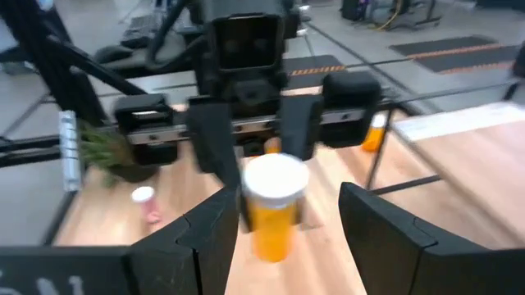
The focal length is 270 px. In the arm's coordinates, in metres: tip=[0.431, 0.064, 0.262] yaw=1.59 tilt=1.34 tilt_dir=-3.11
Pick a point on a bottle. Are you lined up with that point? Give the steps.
Bottle: pixel (271, 221)
Where the gripper would land if it went straight down: (291, 194)
Gap right in the picture ≈ -0.009 m
Gap up in the picture ≈ -0.003 m
Picture right, in the arm's axes = (cos(yaw), sin(yaw)) = (cos(1.59), sin(1.59)) = (-0.019, 1.000)
Picture up, in the arm's axes = (-sin(yaw), cos(yaw)) = (-1.000, -0.019)
Move = gap right × picture right + gap up × picture up = -0.009 × (-0.019, 1.000) + (-0.003) × (-1.000, -0.019) = (0.003, -0.009) m
New position = tip + move = (0.431, 0.064) + (0.003, -0.009) = (0.434, 0.055) m
Distance to move = √(0.003² + (-0.009)²) = 0.009 m
Lined up (within 0.02 m)? 0.009 < 0.02, so yes
